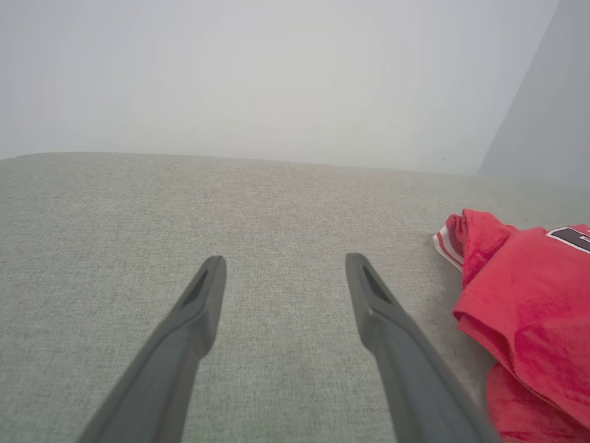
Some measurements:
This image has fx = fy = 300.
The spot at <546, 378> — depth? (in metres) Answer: About 0.158 metres from the camera.
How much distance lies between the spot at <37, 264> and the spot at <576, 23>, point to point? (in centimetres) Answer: Around 92.4 centimetres, point to point.
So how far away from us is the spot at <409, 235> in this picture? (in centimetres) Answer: Roughly 29.6 centimetres.
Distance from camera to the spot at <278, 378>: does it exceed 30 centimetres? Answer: nope
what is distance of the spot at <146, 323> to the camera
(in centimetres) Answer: 19.2 centimetres, roughly.
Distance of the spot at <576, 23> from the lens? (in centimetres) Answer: 56.8 centimetres, roughly.
